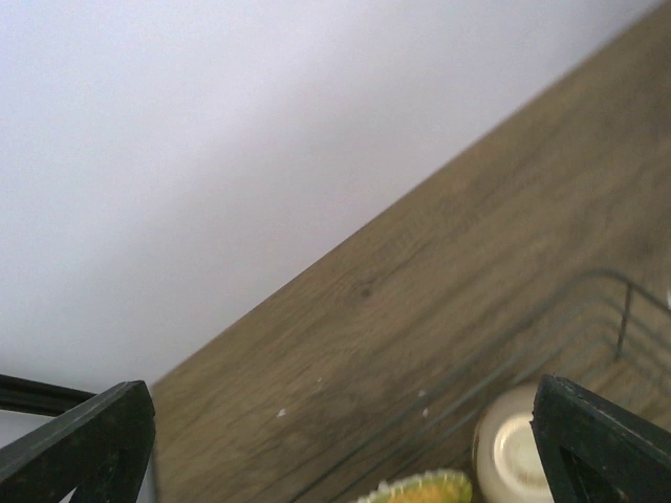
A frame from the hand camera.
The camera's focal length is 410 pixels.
Query: What depth does the camera see the surface at <405, 246> at?
(A) 518 mm
(B) 270 mm
Result: A
Query: Measure how far the surface at <373, 49> and the surface at <405, 246> are from each other.
(A) 560 mm
(B) 875 mm
(C) 358 mm
(D) 229 mm
Result: D
Query: I'd like the distance from the camera to the surface at <511, 326>.
(A) 410 mm
(B) 216 mm
Result: A
Query: How far back from the lens is the surface at <95, 247>?
(A) 735 mm
(B) 439 mm
(C) 1233 mm
(D) 262 mm
Result: B
Query: How far away from the viewer does the surface at <76, 239> sit?
(A) 422 mm
(B) 609 mm
(C) 877 mm
Result: A
Query: How far into the scene is the surface at <309, 417>, counting from the camera?
(A) 102 mm
(B) 220 mm
(C) 478 mm
(D) 1037 mm
Result: C
Query: Could you estimate how far the surface at <393, 357> is from the camera?
(A) 459 mm
(B) 1569 mm
(C) 249 mm
(D) 849 mm
Result: A
Query: depth of the surface at <373, 49>
(A) 1407 mm
(B) 2629 mm
(C) 752 mm
(D) 402 mm
Result: D
